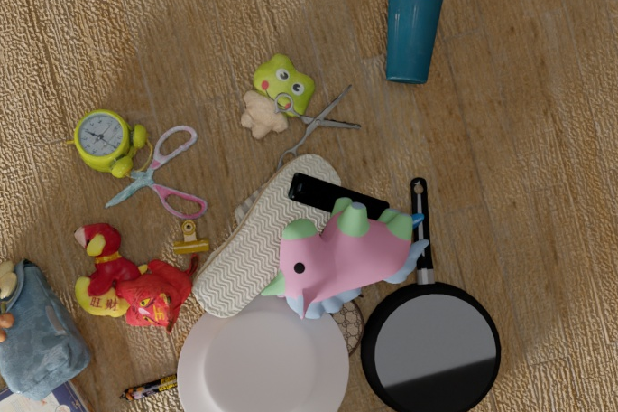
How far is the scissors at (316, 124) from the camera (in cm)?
118.7
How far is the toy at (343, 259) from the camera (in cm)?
113.6
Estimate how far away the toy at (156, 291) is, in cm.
115.5
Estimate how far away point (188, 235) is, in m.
1.171
